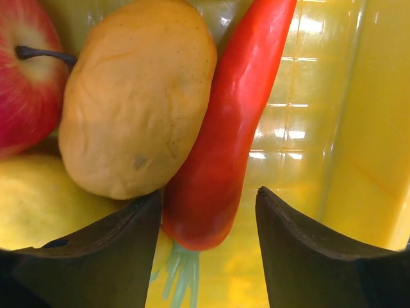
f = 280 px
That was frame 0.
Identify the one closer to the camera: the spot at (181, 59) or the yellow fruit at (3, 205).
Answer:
The spot at (181, 59)
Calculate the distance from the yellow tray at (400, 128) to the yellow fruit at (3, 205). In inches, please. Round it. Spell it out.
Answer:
Seven inches
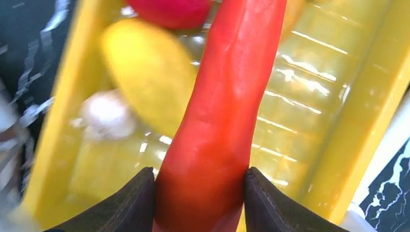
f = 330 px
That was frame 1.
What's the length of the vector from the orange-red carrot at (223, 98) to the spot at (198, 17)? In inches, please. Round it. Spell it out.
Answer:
Five inches
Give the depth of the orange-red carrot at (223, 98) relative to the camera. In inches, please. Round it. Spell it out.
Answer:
Five inches
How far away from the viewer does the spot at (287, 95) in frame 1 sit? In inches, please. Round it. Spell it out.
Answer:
Twelve inches
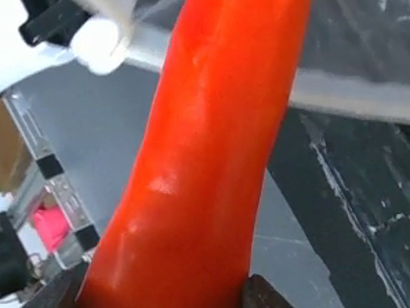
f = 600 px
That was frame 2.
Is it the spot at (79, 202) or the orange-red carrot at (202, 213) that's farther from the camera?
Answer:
The spot at (79, 202)
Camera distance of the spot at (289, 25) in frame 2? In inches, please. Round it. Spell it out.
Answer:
Five inches
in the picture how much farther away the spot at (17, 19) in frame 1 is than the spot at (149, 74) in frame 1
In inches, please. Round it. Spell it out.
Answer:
Two inches
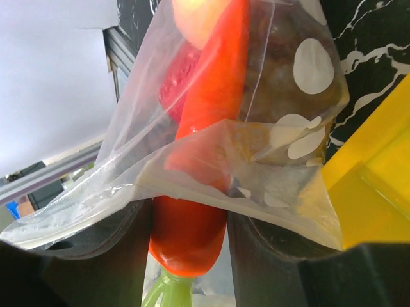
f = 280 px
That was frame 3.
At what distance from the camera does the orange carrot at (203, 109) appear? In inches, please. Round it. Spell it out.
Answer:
Five inches
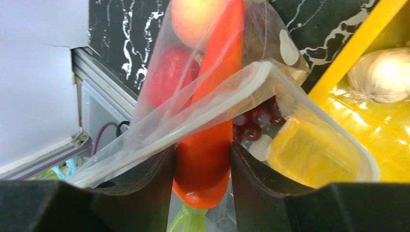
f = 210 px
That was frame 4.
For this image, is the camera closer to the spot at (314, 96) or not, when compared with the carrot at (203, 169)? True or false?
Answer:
False
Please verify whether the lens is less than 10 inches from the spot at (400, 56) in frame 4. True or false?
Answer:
True
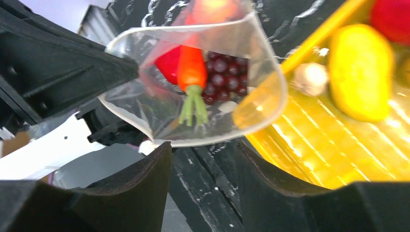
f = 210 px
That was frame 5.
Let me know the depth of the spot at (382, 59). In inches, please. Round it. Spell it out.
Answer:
Nine inches
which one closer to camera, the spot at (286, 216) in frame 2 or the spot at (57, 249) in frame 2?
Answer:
The spot at (286, 216) in frame 2
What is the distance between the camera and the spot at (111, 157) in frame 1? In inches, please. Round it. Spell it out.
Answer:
Twelve inches
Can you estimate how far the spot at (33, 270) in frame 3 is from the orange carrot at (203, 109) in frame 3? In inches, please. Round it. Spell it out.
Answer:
Four inches
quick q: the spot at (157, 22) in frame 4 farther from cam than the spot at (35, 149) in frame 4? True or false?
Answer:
False
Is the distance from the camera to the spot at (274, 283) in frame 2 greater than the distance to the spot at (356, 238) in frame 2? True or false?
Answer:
True
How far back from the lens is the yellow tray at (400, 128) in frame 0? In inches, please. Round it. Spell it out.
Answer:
Five inches
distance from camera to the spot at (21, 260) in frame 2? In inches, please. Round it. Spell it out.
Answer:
Thirty-nine inches
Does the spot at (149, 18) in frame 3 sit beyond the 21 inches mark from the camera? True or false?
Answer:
False
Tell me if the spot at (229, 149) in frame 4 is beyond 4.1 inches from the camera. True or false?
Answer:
True
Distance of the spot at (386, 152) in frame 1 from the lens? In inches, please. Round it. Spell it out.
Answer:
Eleven inches
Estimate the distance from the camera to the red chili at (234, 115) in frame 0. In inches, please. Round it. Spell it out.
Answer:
Five inches
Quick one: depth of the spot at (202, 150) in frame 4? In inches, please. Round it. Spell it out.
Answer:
Five inches
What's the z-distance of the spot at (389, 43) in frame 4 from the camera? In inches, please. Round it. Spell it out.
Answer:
Seven inches
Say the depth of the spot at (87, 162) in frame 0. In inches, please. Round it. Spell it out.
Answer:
Four inches
